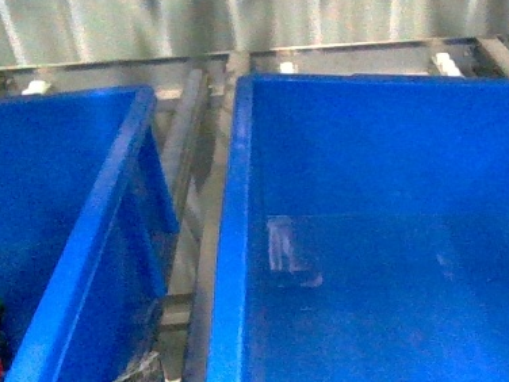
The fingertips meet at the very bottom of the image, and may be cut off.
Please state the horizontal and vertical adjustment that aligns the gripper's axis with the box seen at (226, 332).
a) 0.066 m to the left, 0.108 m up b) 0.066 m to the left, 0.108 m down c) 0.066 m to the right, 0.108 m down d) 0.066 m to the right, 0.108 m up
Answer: b
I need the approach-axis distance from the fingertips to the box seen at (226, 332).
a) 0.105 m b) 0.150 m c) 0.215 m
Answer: b
